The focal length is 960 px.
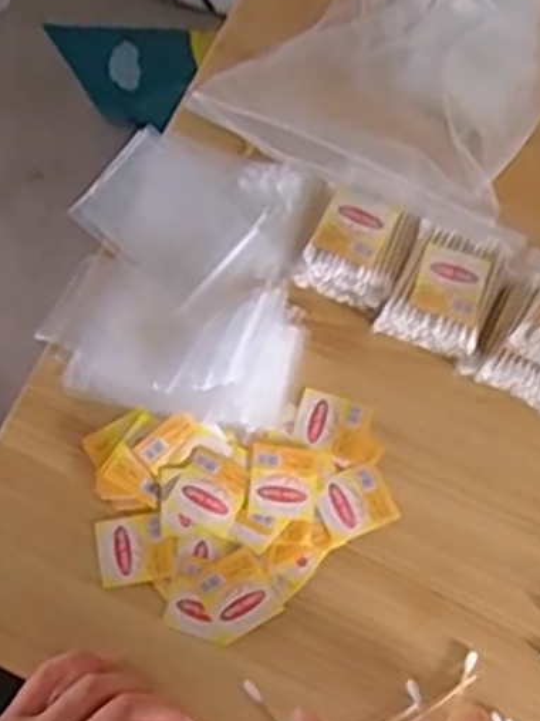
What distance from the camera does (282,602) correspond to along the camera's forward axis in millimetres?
534

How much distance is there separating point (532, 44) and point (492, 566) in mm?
327

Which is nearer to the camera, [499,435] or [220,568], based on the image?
[220,568]

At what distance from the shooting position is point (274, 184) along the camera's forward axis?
0.622m

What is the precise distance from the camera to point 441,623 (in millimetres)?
533

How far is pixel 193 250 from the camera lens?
599 mm

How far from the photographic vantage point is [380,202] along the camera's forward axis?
0.606 meters

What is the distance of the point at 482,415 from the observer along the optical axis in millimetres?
594

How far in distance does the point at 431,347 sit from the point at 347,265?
0.227 feet

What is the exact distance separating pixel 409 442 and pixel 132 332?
0.179 m

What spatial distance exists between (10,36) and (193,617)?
1015 mm

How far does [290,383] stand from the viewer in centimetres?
57.9

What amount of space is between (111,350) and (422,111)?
9.99 inches

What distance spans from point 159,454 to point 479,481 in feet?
0.626

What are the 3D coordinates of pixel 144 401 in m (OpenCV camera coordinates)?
(-0.074, 0.025, 0.565)

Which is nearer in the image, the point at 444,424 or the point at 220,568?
the point at 220,568

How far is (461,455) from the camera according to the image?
0.581 m

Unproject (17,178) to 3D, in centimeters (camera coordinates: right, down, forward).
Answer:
(-31.1, -21.7, 123.7)

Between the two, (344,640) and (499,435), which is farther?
(499,435)

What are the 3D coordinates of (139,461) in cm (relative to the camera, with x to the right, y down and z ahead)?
(-7.6, 5.9, 55.5)

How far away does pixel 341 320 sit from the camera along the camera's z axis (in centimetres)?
60.5
